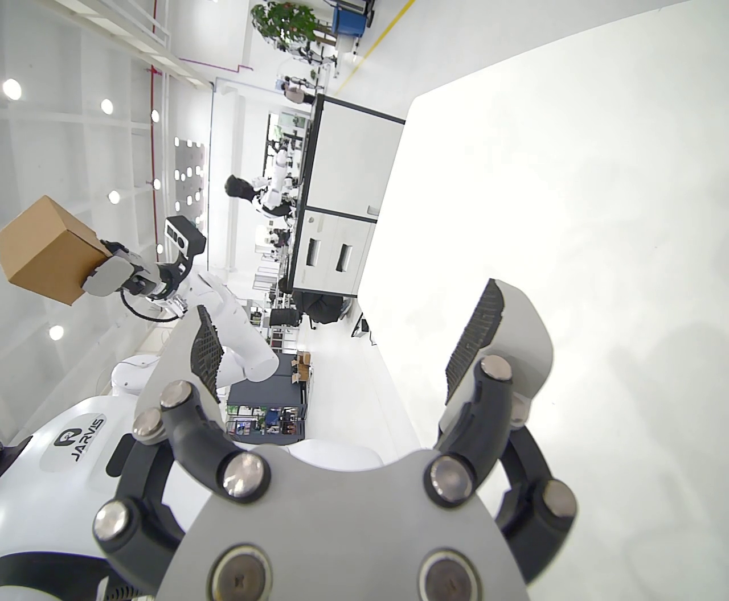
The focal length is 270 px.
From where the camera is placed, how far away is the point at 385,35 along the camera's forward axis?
3.155 metres

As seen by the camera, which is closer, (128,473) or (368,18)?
(128,473)

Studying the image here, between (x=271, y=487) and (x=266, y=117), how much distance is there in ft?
25.168

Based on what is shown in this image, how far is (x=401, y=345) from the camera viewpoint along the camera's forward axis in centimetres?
57.5

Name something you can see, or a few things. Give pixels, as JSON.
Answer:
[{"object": "carton", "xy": [49, 250]}]

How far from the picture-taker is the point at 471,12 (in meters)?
1.604

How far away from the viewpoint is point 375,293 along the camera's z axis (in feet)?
2.509

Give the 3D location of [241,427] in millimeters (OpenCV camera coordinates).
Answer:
(-1691, 2098, 3969)

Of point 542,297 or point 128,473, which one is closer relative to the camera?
point 128,473

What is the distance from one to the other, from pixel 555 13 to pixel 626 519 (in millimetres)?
1720

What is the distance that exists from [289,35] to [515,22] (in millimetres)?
4521

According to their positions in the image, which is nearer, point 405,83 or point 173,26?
point 405,83

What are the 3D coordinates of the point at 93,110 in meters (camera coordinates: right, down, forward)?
(-4.510, -3.057, 4.291)

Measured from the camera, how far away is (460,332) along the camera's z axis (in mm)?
405

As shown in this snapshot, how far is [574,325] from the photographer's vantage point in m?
0.245

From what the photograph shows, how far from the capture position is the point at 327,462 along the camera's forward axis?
49.1cm

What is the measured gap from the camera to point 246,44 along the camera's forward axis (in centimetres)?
566.8

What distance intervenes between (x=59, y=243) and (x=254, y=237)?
22.744 feet
